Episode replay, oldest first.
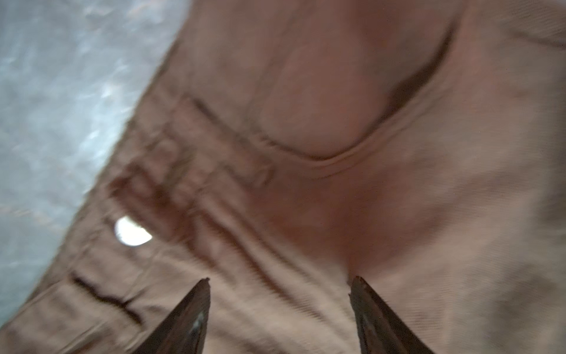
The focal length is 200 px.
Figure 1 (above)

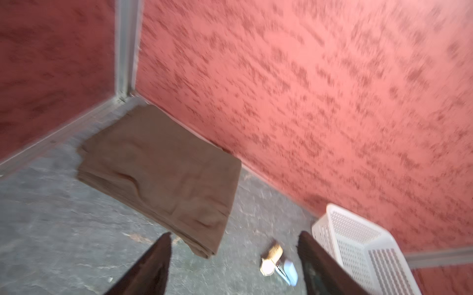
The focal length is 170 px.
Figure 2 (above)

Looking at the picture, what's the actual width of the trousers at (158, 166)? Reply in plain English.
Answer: Around 22.1 centimetres across.
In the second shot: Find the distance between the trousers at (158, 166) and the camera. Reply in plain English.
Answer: Its depth is about 38.3 centimetres.
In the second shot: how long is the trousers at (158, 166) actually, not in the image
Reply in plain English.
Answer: Somewhere around 34.0 centimetres.
